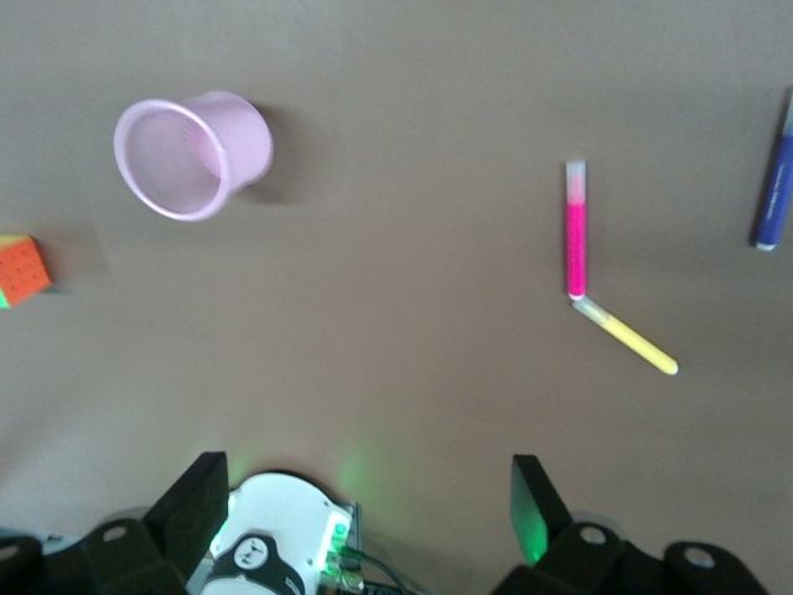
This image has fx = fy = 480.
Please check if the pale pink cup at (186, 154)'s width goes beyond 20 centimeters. No
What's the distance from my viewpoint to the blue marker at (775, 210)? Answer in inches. 15.5 inches
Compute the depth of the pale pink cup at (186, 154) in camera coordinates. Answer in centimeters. 44.4 centimeters
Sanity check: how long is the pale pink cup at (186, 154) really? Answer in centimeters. 12.5 centimeters
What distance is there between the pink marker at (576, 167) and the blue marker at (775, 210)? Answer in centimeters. 16.5 centimeters
